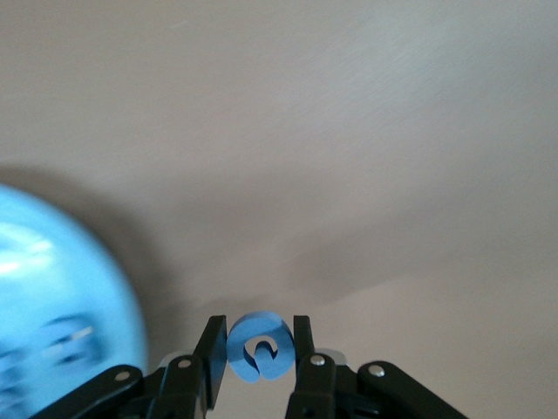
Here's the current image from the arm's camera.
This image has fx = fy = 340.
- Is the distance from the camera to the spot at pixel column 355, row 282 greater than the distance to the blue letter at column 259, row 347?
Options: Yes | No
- Yes
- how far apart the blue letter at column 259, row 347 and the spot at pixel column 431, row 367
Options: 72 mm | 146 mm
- 146 mm
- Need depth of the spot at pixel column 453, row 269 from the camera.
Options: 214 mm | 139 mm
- 214 mm
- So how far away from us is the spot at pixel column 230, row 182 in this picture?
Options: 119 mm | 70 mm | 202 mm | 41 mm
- 202 mm
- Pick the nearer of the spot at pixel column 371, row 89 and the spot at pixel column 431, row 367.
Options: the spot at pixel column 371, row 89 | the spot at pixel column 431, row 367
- the spot at pixel column 371, row 89
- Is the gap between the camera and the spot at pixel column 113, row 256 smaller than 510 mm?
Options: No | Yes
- Yes
